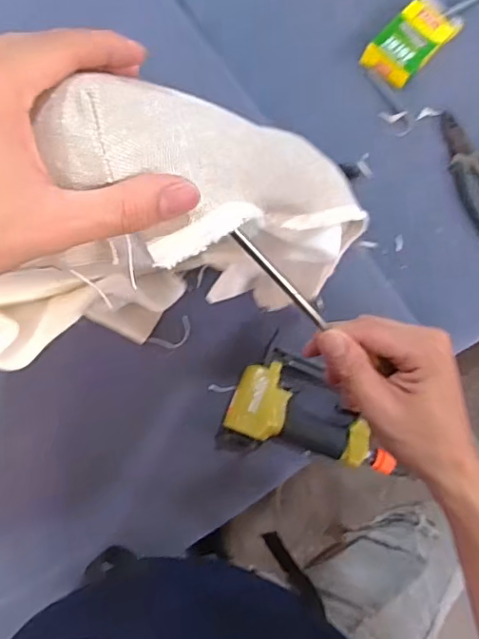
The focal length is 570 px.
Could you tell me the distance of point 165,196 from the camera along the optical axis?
0.766 feet

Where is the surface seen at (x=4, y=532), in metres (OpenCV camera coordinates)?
(-0.283, 0.255, 0.678)

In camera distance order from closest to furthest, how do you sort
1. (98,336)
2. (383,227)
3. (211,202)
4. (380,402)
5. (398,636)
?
(211,202), (380,402), (398,636), (98,336), (383,227)

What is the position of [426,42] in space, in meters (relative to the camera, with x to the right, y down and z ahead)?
(0.264, -0.392, 0.808)

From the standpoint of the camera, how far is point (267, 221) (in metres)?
0.430

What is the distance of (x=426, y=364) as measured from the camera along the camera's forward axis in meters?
0.344

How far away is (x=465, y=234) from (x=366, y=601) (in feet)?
1.626

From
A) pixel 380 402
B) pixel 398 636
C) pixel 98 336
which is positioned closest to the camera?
pixel 380 402

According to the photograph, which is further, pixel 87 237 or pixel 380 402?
pixel 380 402

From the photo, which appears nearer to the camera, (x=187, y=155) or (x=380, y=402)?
(x=187, y=155)

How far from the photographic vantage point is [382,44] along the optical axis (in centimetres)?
81.6

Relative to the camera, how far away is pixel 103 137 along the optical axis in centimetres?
22.7

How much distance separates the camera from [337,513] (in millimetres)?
1355

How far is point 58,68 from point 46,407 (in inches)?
20.81

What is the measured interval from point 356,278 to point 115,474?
0.404 metres

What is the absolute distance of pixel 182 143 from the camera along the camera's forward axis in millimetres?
263

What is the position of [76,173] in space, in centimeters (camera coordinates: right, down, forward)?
(-6.6, -5.9, 22.9)

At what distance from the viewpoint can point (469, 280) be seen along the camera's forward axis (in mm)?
805

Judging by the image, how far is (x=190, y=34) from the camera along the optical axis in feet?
2.804

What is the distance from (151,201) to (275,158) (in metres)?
0.179

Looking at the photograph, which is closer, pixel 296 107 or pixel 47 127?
pixel 47 127

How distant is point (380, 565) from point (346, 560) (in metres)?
0.039

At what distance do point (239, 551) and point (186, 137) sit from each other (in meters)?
1.298
